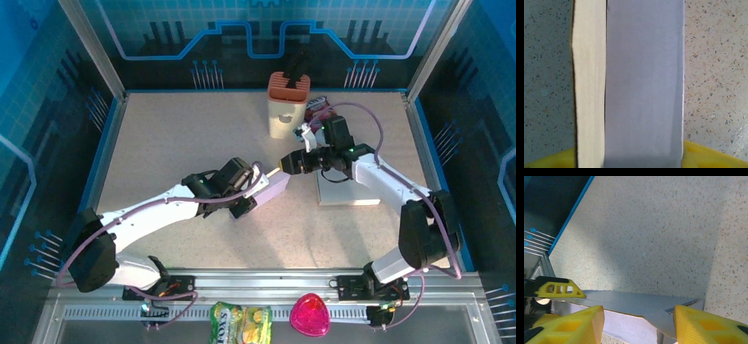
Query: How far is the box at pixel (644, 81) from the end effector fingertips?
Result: Roughly 1.6 inches
